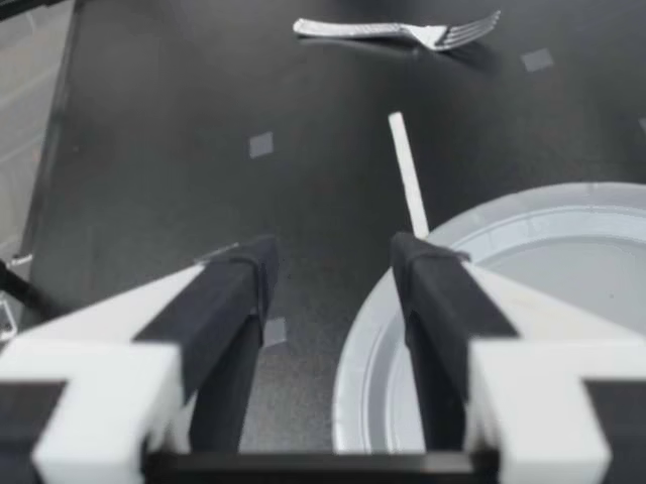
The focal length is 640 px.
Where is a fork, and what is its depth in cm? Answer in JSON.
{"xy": [436, 37], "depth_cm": 49.4}
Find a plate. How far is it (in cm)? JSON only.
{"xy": [570, 241], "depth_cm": 37.2}
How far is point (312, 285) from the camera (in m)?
0.408
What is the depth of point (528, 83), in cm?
44.6
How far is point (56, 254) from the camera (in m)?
0.498
